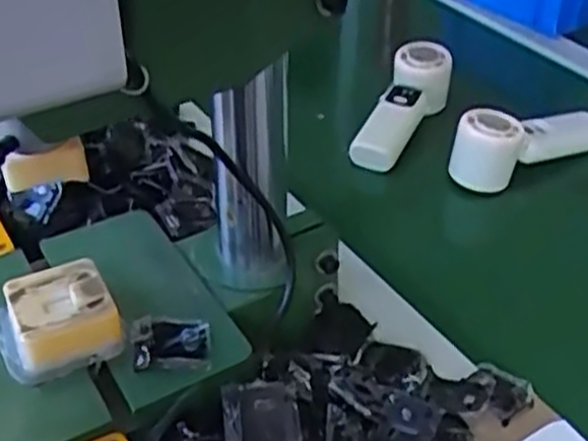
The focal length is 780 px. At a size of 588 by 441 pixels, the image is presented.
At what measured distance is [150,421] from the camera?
0.43 m

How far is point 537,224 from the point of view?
2.425 feet

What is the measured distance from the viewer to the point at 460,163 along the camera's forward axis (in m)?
0.67

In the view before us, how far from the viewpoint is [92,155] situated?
1.986ft

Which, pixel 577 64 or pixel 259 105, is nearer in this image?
pixel 259 105

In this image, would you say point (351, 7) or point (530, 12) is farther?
point (351, 7)

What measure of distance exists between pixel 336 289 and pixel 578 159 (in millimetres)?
311

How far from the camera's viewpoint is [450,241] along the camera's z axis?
757 millimetres

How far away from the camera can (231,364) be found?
44.6 centimetres

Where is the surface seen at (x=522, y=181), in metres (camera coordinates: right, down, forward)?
(0.208, -0.036, 0.707)

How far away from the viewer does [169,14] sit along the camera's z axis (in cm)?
32.1

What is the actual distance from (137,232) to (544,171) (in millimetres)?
382

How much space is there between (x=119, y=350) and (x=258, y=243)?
0.11m

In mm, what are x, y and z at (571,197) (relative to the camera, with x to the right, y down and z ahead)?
(260, -21, 726)

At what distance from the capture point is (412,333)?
0.56 metres

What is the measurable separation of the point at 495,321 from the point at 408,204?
17.5 cm

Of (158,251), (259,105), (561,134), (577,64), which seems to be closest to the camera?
(259,105)

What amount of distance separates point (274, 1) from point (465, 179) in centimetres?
34.2

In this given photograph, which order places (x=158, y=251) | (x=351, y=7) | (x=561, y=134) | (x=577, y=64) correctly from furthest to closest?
(x=351, y=7), (x=577, y=64), (x=561, y=134), (x=158, y=251)

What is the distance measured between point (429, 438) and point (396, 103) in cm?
36.7

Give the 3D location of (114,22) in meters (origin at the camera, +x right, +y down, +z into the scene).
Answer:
(-0.046, -0.051, 0.204)

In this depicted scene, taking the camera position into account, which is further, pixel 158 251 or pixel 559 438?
pixel 158 251

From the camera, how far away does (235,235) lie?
502mm
